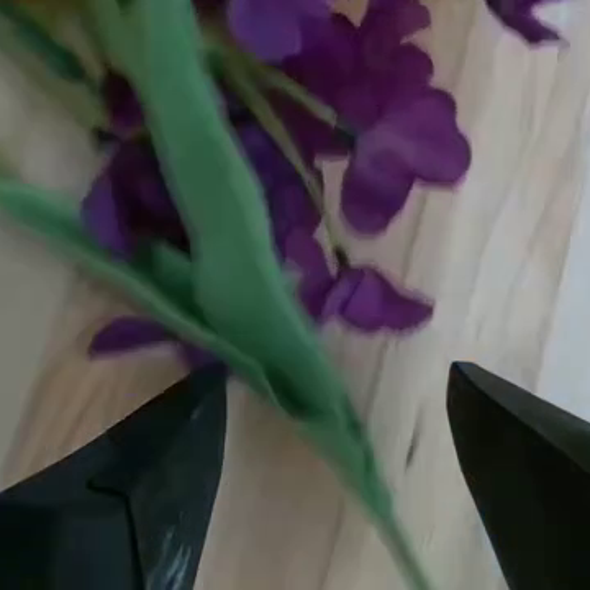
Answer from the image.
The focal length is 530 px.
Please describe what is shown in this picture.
The picture shows purple flowers with green leaves and a green stem lying on a light wooden surface, with two black gripper fingers at the lower edges.
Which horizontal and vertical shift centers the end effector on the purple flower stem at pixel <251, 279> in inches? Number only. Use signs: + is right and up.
-0.7, 1.0
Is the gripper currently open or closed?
The gripper is open.
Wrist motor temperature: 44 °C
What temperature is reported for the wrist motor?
The reported wrist motor temperature is 44 °C.
